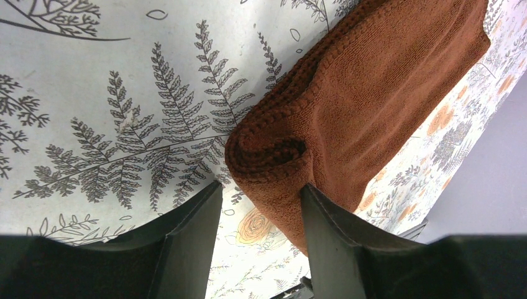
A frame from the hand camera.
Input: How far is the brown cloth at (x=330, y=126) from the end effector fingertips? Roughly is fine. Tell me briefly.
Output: Measured at the fingertips, my distance to the brown cloth at (x=330, y=126) is 6 centimetres.
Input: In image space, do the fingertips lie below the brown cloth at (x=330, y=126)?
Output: Yes.
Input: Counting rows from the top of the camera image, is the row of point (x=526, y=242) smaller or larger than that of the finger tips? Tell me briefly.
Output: The row number is larger for point (x=526, y=242).
